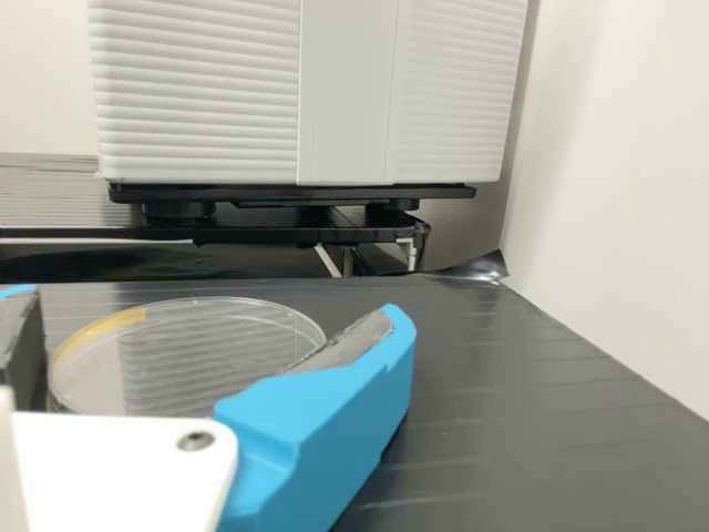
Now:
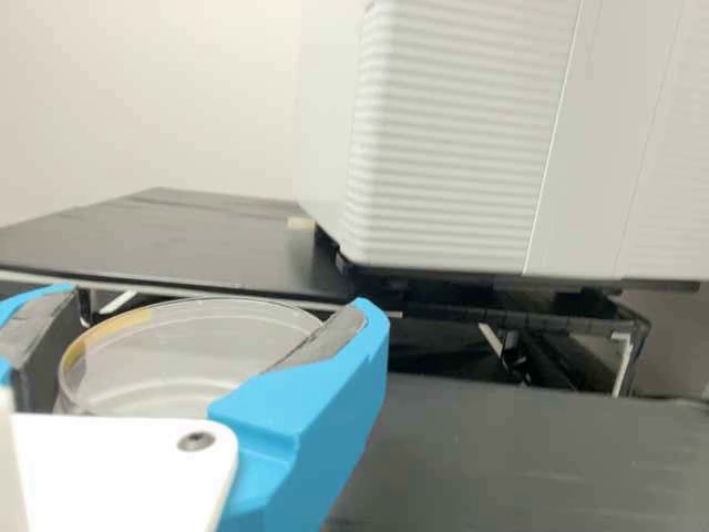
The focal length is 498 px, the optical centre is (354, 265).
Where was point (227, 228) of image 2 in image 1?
[17, 173]
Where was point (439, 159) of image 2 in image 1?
[181, 65]
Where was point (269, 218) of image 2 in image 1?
[76, 161]
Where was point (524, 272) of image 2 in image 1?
[297, 182]
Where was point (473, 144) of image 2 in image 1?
[216, 49]
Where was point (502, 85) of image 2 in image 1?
out of view
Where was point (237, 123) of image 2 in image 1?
[36, 57]
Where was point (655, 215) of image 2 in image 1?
[414, 120]
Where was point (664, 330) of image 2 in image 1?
[457, 234]
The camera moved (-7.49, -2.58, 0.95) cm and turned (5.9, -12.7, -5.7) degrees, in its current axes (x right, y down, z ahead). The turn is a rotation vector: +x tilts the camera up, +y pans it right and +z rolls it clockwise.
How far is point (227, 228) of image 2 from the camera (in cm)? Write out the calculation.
Same point in image 1: (17, 173)
Lens distortion: small
Corrected for the turn = (17, 173) rotated by (-5.9, 12.7, 5.7) degrees = (169, 209)
Parallax in x = 169 - 227 = -58 px
Pixels from centre = 169 - 354 = -185 px
Depth = (focal length * move right - pixels from centre * move ahead) / parallax = (498 * (-7.49) - (-185) * 0.95) / (-58) = (-3730.02 - (-175.75)) / (-58) = -3554.27 / (-58) = 61.3 cm
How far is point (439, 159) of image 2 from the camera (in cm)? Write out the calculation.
Same point in image 1: (181, 65)
Lens distortion: small
Corrected for the turn = (181, 65) rotated by (-5.9, 12.7, 5.7) degrees = (318, 120)
Parallax in x = 318 - 439 = -121 px
Pixels from centre = 318 - 354 = -36 px
Depth = (focal length * move right - pixels from centre * move ahead) / parallax = (498 * (-7.49) - (-36) * 0.95) / (-121) = (-3730.02 - (-34.2)) / (-121) = -3695.82 / (-121) = 30.5 cm
